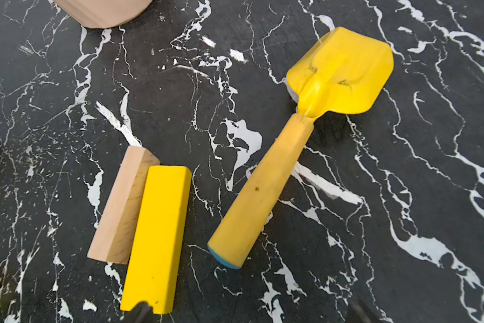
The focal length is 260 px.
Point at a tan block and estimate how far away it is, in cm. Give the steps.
Position in the image: (124, 206)
Endpoints: (108, 199), (139, 210)
Apparent span = √((139 - 108)² + (210 - 199)²) = 33 px
Physical span ≈ 2.2 cm
Depth = focal length · physical span / apparent span = 260 · 2.2 / 33 = 17.3 cm
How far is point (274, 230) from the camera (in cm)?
18.0
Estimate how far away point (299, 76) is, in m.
0.189
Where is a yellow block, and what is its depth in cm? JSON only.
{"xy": [156, 238], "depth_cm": 17.4}
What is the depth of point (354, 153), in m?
0.190
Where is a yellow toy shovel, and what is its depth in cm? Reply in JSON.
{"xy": [296, 143], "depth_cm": 17.1}
